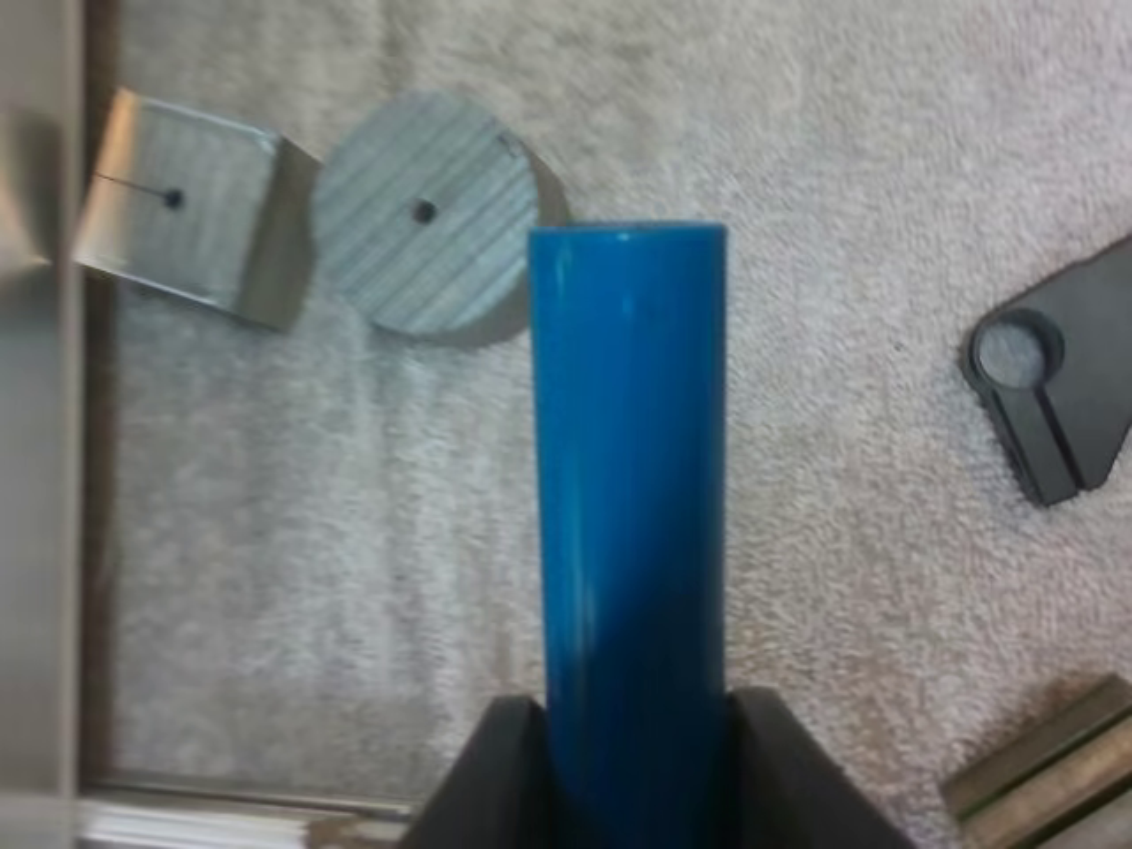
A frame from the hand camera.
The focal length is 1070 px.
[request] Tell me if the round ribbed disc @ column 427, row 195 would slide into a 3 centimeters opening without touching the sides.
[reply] no
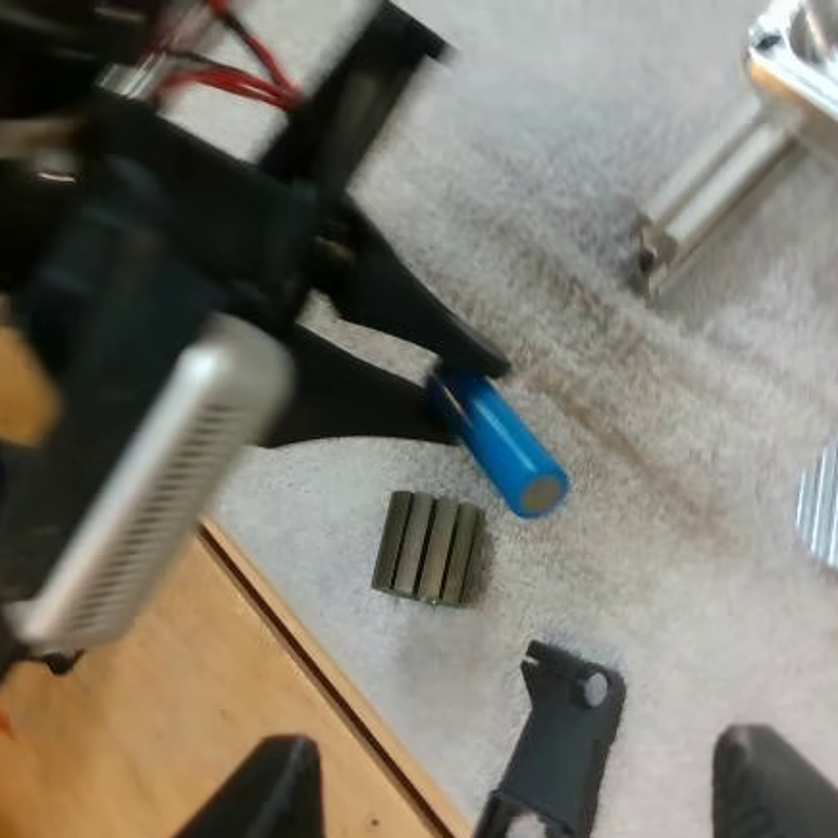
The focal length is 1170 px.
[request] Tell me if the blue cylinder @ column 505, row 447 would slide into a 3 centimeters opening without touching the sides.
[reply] yes
